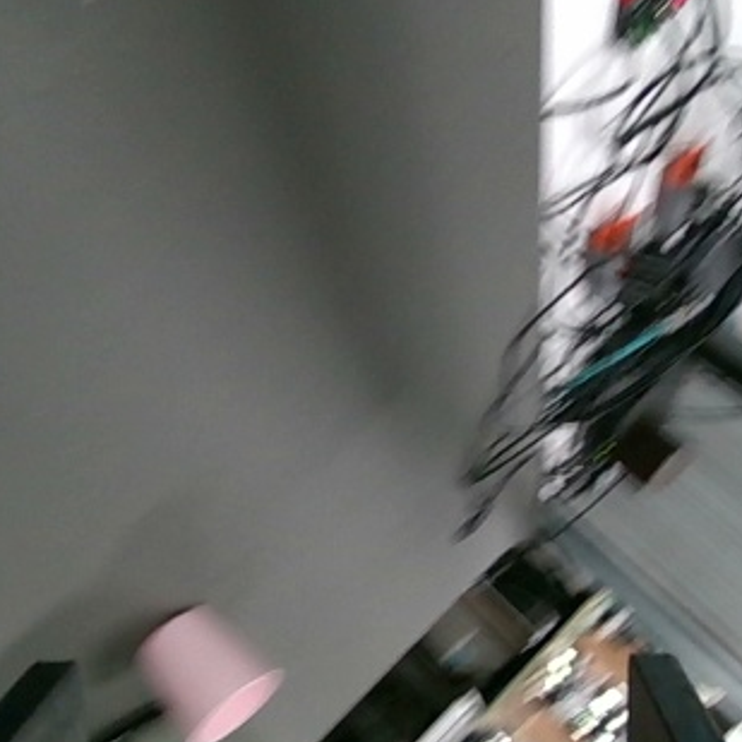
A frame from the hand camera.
the pink cup near <212, 671> - width - 10.1cm.
